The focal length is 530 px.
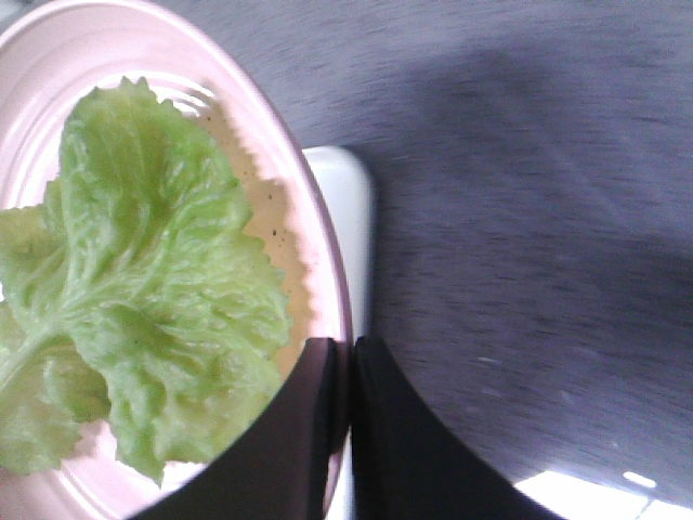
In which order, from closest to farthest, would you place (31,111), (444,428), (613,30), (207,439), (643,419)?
(444,428) < (207,439) < (31,111) < (643,419) < (613,30)

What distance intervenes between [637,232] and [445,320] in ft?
0.311

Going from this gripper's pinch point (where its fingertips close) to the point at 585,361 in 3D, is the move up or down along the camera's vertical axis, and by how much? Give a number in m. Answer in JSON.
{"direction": "down", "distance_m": 0.020}

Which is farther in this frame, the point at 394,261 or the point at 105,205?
the point at 394,261

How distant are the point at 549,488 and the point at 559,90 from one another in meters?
0.182

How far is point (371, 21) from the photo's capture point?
344mm

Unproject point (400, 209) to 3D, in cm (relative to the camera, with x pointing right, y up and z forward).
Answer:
(3.0, 1.9, 30.0)

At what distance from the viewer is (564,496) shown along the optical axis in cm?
22.6

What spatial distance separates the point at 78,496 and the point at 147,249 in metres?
0.094

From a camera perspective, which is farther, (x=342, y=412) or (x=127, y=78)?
(x=127, y=78)

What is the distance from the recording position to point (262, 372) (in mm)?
150

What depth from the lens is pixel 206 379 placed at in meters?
0.152

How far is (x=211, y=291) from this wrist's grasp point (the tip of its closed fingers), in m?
0.052

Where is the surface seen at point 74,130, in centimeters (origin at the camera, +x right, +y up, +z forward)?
(-7.7, 3.2, 15.4)

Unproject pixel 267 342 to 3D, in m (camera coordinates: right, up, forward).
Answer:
(-0.022, -0.028, 0.150)

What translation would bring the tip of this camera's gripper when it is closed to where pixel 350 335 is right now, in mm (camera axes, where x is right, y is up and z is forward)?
(1, 8, 8)

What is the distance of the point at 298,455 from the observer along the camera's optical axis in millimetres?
73

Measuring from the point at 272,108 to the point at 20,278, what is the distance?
0.097 metres

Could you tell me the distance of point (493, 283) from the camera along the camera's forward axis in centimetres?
26.0

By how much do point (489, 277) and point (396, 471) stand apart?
8.02 inches

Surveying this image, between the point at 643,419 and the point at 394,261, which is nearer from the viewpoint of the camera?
the point at 643,419

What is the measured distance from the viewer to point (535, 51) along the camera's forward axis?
0.274m

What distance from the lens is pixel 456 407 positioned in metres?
0.260

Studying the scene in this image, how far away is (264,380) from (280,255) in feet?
0.116

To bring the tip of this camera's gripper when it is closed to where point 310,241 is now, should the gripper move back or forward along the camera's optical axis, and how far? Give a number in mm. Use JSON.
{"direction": "forward", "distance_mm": 25}

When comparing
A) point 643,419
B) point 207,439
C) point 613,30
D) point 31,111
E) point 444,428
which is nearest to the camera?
point 444,428

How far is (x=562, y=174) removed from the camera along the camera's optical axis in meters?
0.251
